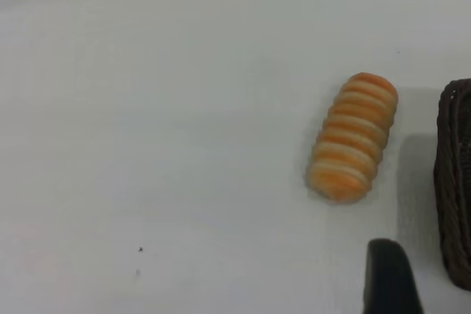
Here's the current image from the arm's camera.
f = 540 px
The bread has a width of 61 mm.
